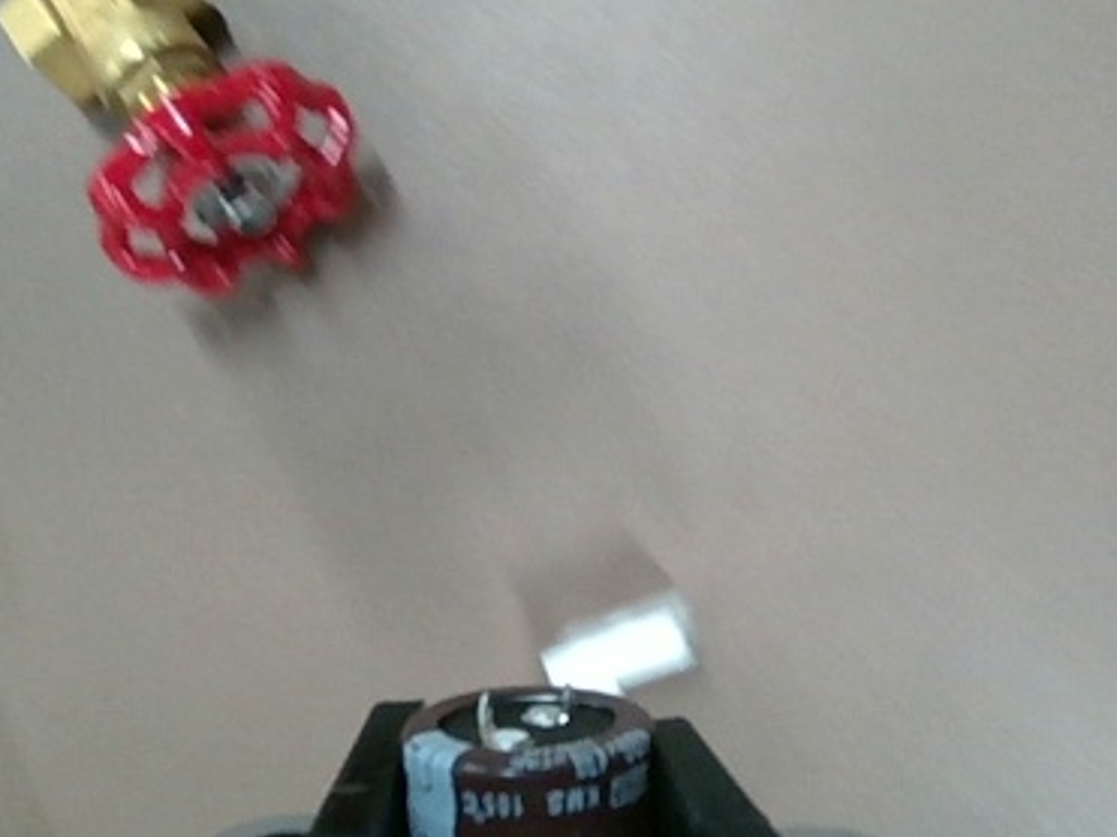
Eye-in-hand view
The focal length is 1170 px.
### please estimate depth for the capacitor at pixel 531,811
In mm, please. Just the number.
124

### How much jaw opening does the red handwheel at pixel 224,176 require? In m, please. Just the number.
0.046

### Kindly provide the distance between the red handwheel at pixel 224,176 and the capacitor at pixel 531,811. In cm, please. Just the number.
12.9

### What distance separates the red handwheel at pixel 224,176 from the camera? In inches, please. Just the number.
8.1

